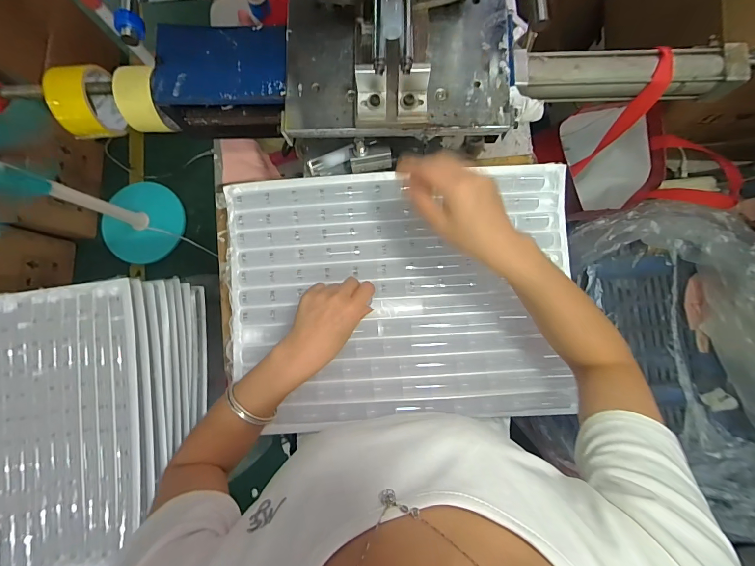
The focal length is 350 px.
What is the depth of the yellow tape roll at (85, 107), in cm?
48.7
